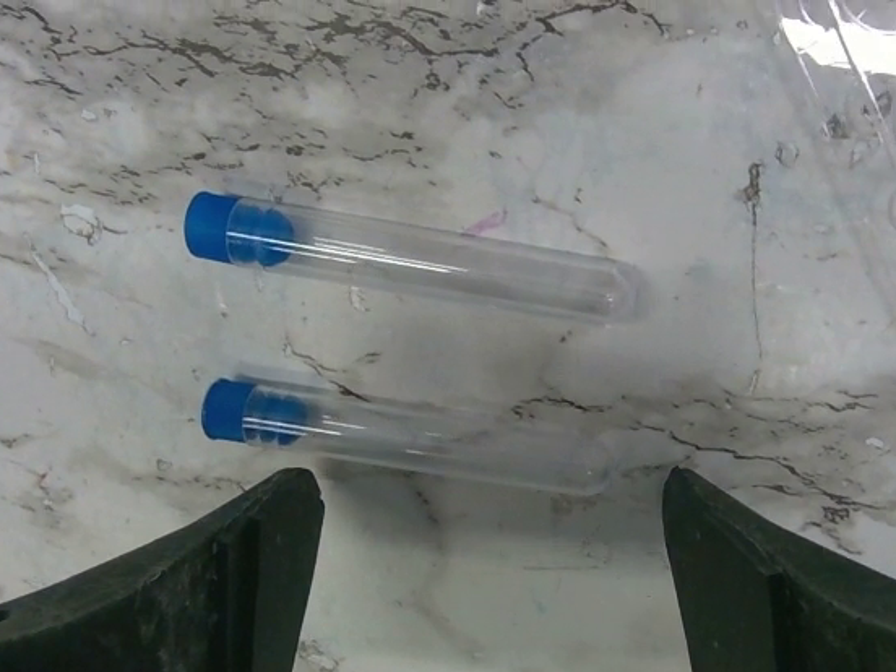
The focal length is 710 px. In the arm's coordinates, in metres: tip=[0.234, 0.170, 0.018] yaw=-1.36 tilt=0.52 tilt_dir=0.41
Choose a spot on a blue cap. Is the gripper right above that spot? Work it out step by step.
Blue cap: at (268, 226)
Going straight down, the gripper lands at: (492, 470)
Gap right in the picture ≈ -0.039 m
Gap up in the picture ≈ 0.053 m
Picture right, in the arm's axes = (cos(yaw), sin(yaw)) = (cos(-1.36), sin(-1.36)) = (0.209, -0.978)
Picture up, in the arm's axes = (-sin(yaw), cos(yaw)) = (0.978, 0.209)
Move = gap right × picture right + gap up × picture up = -0.039 × (0.209, -0.978) + 0.053 × (0.978, 0.209) = (0.044, 0.049) m
New position = tip + move = (0.234, 0.170) + (0.044, 0.049) = (0.278, 0.219) m
Distance to move = √(0.044² + 0.049²) = 0.066 m
Lined up (within 0.02 m)? 0.066 ≥ 0.02, so no
